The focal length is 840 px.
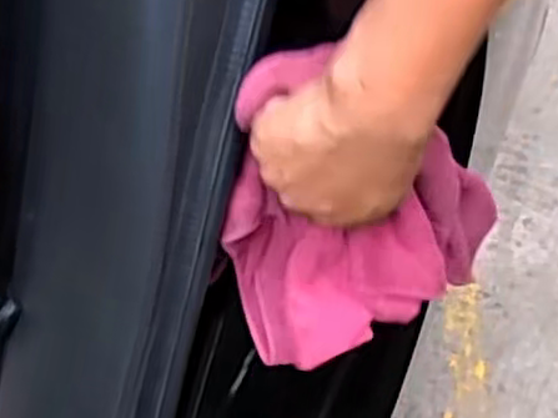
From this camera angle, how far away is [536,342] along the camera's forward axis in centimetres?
142.1

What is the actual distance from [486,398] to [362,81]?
1058 millimetres

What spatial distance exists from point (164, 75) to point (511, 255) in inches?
45.88

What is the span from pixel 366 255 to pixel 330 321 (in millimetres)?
56

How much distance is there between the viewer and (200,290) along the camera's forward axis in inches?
20.93

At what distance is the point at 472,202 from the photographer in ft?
1.828

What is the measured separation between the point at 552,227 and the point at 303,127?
1.246 metres

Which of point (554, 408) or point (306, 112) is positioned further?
point (554, 408)

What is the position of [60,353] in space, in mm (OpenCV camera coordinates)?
(-151, 100, 578)

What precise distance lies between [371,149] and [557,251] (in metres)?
1.222

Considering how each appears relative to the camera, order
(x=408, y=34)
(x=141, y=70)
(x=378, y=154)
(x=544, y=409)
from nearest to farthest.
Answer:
(x=408, y=34) → (x=378, y=154) → (x=141, y=70) → (x=544, y=409)

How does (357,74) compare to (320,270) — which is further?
(320,270)

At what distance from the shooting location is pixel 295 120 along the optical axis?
43.5 centimetres

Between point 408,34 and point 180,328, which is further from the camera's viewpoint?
point 180,328

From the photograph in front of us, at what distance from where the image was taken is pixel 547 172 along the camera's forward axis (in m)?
1.655

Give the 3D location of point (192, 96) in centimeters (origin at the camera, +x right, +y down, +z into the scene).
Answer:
(-5.0, -6.6, 49.1)

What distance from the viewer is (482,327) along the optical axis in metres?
1.435

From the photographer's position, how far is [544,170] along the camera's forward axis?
1655 mm

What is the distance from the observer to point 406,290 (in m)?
0.554

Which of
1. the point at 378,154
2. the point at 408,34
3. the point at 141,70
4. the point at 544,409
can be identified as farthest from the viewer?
the point at 544,409

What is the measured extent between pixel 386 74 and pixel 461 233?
0.198 m

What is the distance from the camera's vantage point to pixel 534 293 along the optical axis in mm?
1485

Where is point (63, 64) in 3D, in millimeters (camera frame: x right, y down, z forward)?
(-133, -89, 513)
